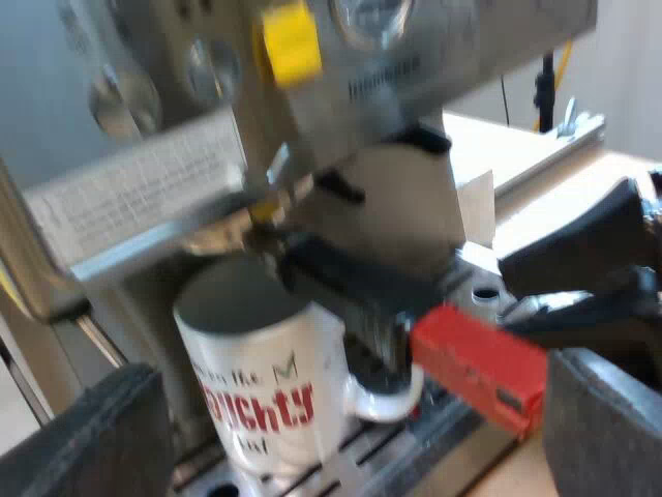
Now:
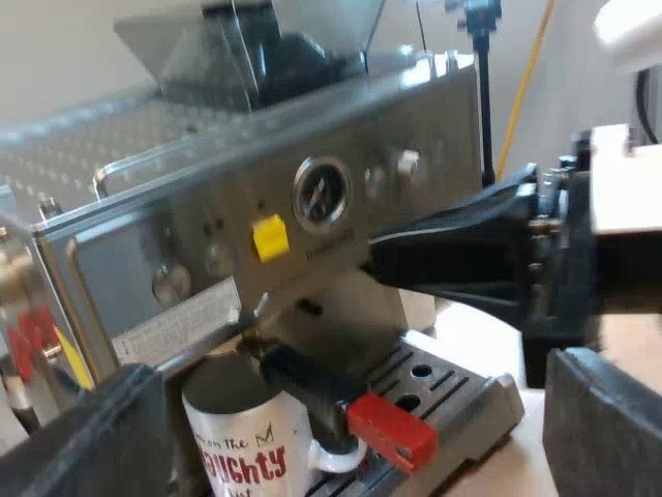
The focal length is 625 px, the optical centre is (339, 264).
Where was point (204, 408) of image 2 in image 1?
[203, 328]
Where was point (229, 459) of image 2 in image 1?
[237, 398]
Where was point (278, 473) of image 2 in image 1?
[304, 419]
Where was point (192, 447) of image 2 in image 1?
[193, 381]
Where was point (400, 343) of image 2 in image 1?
[456, 258]
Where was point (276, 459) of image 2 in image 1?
[301, 400]
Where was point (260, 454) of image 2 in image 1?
[279, 392]
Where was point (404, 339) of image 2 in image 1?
[461, 252]
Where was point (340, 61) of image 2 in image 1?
out of view
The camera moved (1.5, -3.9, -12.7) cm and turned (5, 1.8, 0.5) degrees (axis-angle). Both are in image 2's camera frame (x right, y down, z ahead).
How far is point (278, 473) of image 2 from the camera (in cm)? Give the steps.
In image 1: (304, 419)
Lens distortion: small
With the camera's turn undone = (304, 419) rotated by (-5, -1.8, -0.5) degrees = (285, 479)
Parallax in x = 285 − 278 = 7 px, too small to triangulate
Depth by eye ≈ 43.4 cm
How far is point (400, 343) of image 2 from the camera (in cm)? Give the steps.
In image 1: (456, 258)
Lens distortion: small
With the camera's turn undone = (456, 258) rotated by (-5, -1.8, -0.5) degrees = (436, 312)
Parallax in x = 436 − 400 = 36 px
Pixels from centre = 436 − 339 = 97 px
Depth = (focal length × move right − pixels from centre × move ahead) ÷ parallax = (625 × 1.5 − 97 × (-12.7)) ÷ 36 = (937.5 − (-1231.9)) ÷ 36 = 2169.4 ÷ 36 = 60.3 cm
